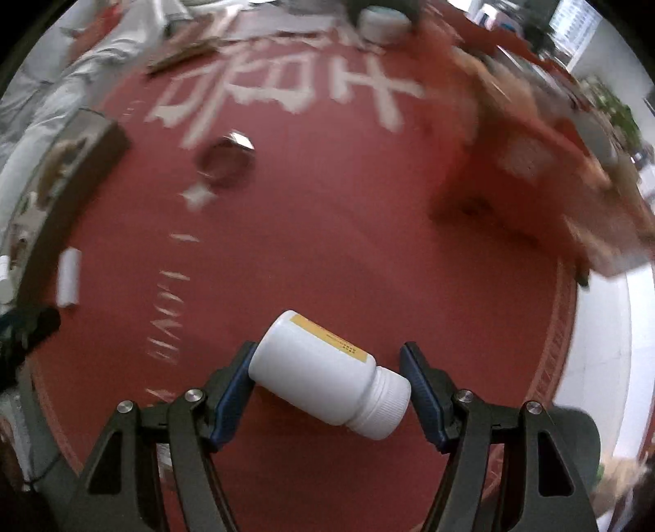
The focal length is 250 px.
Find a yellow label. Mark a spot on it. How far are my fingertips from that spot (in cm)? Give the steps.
Where the fingertips would meet: at (332, 349), depth: about 12.9 cm
Yellow label: at (315, 329), depth: about 9.7 cm
Forward = object depth - fingertip depth = 9.7 - 12.9 = -3.2 cm
Right of the fingertips: about -0.7 cm
Down from the fingertips: about -1.7 cm
Distance = sqrt(forward^2 + right^2 + down^2) = sqrt((-3.2)^2 + (-0.7)^2 + (-1.7)^2) = 3.7 cm
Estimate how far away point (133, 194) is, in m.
0.147
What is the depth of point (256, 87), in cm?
17.8
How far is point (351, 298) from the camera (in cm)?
13.1
